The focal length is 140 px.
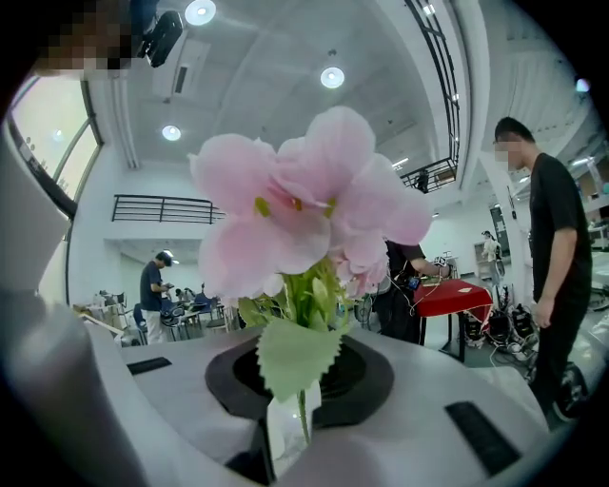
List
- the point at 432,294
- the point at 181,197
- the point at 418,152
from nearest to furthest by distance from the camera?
the point at 432,294, the point at 181,197, the point at 418,152

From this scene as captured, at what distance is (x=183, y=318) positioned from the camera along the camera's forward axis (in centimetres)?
149.7

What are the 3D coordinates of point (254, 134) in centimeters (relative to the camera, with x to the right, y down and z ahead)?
(-170.9, -389.7, 397.7)

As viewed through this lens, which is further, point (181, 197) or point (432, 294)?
point (181, 197)

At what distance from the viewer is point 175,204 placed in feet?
10.473

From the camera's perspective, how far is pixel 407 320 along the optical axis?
85.9 centimetres

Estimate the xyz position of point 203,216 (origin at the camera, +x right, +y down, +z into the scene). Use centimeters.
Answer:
(-302.6, -97.4, 370.5)

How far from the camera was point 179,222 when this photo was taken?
3119 mm

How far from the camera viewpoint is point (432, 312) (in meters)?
0.837

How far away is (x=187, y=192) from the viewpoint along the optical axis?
347.7cm

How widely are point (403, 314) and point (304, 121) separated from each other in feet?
18.163

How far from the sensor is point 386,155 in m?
5.287

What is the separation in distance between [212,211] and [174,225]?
3.972 feet

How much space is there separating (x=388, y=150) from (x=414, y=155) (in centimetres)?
145.4

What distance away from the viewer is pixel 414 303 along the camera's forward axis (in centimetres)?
91.6

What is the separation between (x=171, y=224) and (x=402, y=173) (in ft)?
32.071

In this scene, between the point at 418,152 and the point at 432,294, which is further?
the point at 418,152
